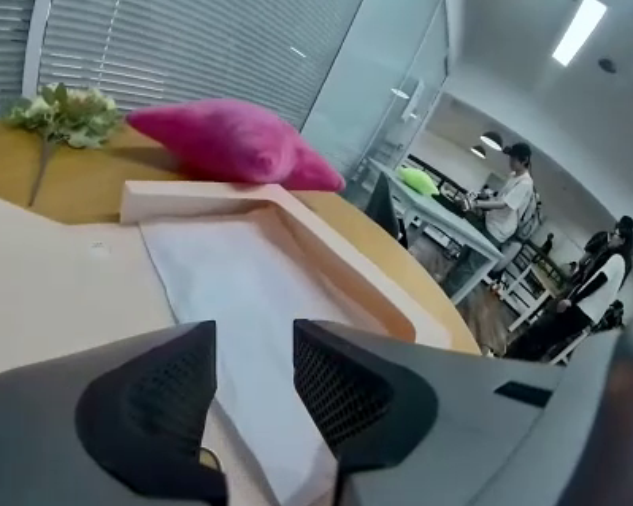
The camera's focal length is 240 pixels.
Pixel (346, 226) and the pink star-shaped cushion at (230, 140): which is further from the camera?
Pixel (346, 226).
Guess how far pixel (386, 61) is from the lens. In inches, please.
Approx. 51.8in.
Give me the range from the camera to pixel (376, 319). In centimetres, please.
Approx. 28.6cm.
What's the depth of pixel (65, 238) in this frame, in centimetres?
Approx. 15.2cm.
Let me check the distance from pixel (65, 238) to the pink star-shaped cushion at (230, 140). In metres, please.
Approx. 0.240m.
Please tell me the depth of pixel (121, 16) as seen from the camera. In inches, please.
Approx. 10.6in.
